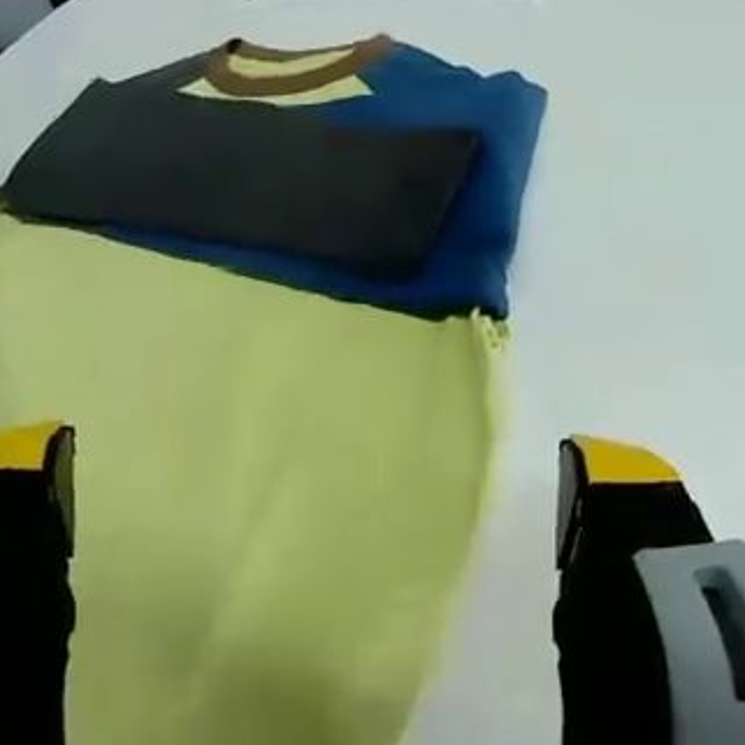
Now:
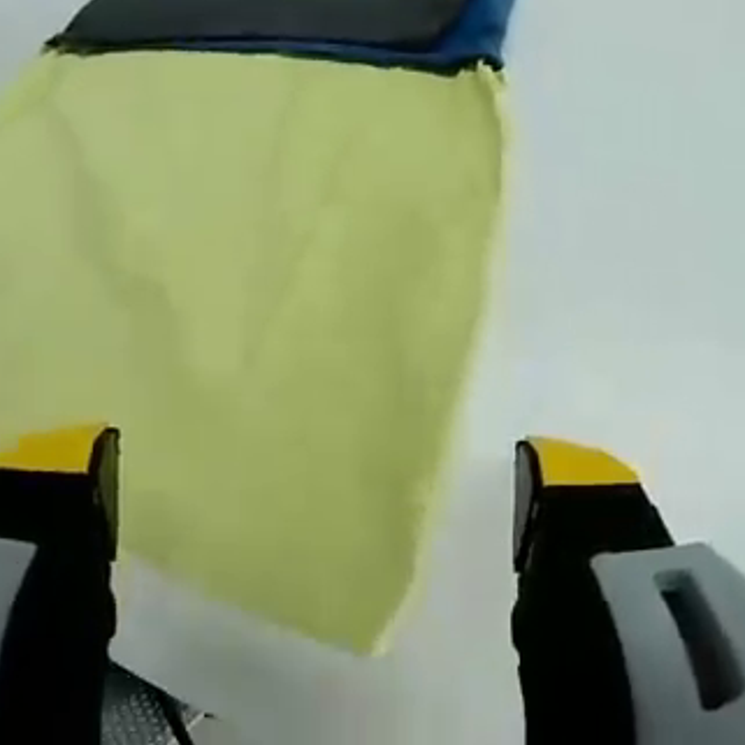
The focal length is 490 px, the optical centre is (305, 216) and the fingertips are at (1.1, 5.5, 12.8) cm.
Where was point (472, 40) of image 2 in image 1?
[468, 257]
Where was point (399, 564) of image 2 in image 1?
out of view
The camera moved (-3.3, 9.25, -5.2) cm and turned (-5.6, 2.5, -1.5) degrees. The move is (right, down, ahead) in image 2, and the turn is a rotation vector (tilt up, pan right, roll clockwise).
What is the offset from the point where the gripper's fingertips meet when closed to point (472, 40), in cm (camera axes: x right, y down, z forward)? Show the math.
Match in image 1: (468, 257)
Lens distortion: too large to triangulate
Depth ~ 23.4 cm
Right of the camera ~ 8.7 cm
Down from the camera ~ -9.2 cm
From the fingertips = (right, down, depth) - fingertips = (8.7, -9.2, 23.4) - (1.1, 5.5, 12.8) = (7.6, -14.7, 10.6) cm
Would closing now pinch that exact spot? no
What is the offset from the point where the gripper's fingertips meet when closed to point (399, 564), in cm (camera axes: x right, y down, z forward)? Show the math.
Match in image 1: out of view, so can't triangulate
Depth ~ 10.9 cm
Right of the camera ~ 2.6 cm
Down from the camera ~ 9.7 cm
From the fingertips = (right, down, depth) - fingertips = (2.6, 9.7, 10.9) - (1.1, 5.5, 12.8) = (1.5, 4.2, -1.9) cm
Would closing now pinch that exact spot? no
